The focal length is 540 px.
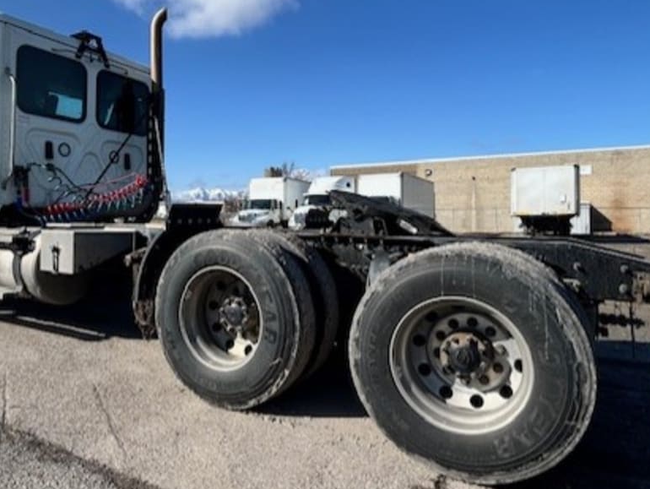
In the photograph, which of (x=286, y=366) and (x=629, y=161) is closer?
(x=286, y=366)

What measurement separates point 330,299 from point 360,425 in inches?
32.1

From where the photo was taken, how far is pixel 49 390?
381 cm

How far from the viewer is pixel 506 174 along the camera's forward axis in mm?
44629

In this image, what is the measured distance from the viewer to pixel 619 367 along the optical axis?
5.20m

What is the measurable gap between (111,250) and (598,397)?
4.17 metres

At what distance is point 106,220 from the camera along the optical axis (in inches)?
242

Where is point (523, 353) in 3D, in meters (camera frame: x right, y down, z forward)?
(0.97, 0.54, 2.84)

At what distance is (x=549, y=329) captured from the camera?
271cm

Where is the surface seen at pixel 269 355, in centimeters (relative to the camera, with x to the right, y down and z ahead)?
(-36, 70, 342)

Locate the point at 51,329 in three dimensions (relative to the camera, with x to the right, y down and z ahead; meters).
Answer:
(-2.97, 0.93, 5.60)

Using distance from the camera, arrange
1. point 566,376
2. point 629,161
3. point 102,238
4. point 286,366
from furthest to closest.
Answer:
point 629,161
point 102,238
point 286,366
point 566,376

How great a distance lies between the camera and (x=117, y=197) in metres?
6.15

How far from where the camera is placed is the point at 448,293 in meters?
2.90

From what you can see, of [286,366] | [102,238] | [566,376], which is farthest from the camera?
[102,238]

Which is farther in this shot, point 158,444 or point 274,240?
point 274,240

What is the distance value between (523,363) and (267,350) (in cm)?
147

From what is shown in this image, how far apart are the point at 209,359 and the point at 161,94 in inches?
163

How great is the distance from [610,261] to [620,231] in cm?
4523

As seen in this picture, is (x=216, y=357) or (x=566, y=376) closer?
(x=566, y=376)

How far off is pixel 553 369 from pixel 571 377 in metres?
0.08

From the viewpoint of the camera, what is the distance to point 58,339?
17.1 ft

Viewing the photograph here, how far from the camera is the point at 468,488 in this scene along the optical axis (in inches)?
112
